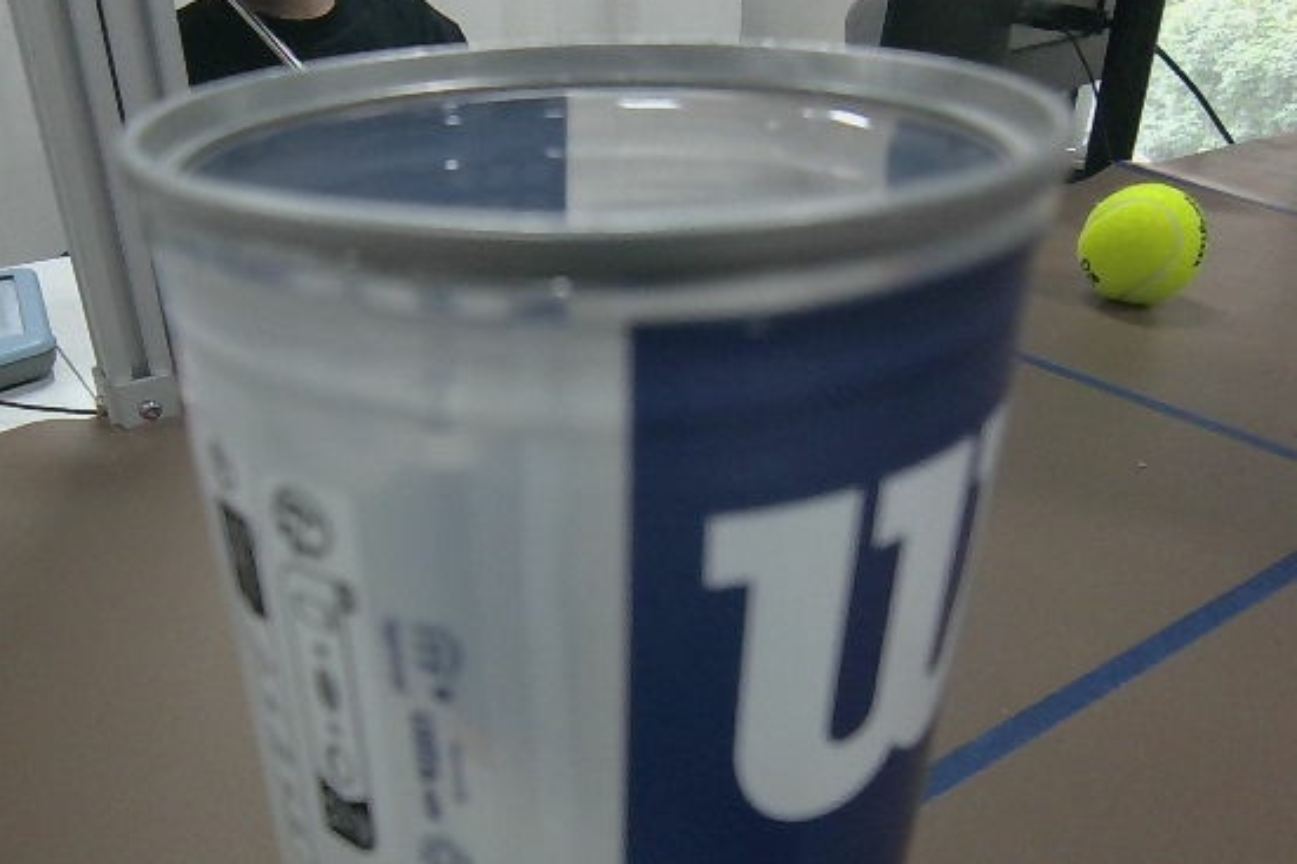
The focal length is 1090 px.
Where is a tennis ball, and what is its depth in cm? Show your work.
Location: (1142, 243)
Endpoints: (1142, 184), (1142, 304)
Apparent size = 304 - 184 = 120 px
Real size ≈ 6.8 cm
Distance from the camera = focal length · real size / apparent size = 1090 · 6.8 / 120 = 61.8 cm
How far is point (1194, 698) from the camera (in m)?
0.348
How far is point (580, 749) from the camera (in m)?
0.082
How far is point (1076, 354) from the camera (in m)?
0.589
